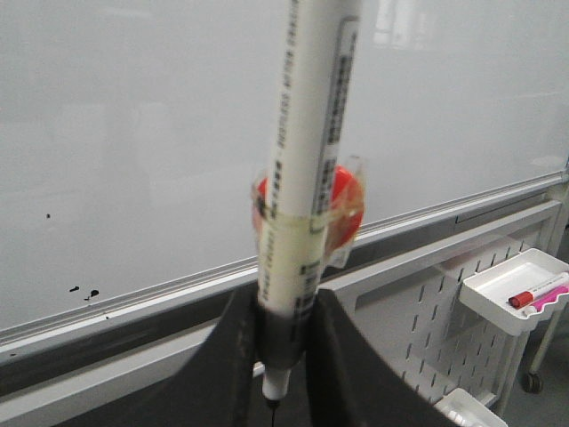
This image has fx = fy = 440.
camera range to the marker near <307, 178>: 0.088 metres
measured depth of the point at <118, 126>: 0.238 metres
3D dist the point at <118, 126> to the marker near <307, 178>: 0.180 metres
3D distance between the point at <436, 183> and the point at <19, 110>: 0.377 metres
